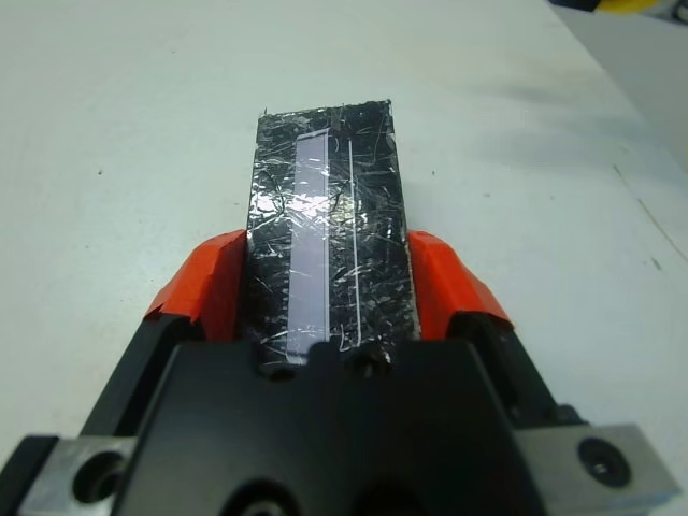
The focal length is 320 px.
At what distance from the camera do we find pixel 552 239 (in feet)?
0.516

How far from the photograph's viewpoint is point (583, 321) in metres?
0.130

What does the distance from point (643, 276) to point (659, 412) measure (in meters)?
0.068

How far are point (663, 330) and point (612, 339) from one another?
0.096 feet

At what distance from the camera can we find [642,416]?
110 mm

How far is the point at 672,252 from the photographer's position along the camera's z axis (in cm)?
16.2

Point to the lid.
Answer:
[324,230]

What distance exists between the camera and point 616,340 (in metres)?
0.127

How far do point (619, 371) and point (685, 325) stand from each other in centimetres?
5.1

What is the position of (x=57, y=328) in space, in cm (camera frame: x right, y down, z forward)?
(-11.7, 2.5, 14.1)

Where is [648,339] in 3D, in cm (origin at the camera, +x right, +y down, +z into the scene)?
(13.3, 2.8, 12.9)

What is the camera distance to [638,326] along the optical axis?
0.434 feet

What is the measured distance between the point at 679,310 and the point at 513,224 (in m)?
0.080

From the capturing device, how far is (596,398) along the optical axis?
112 mm

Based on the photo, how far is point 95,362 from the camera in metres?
0.133
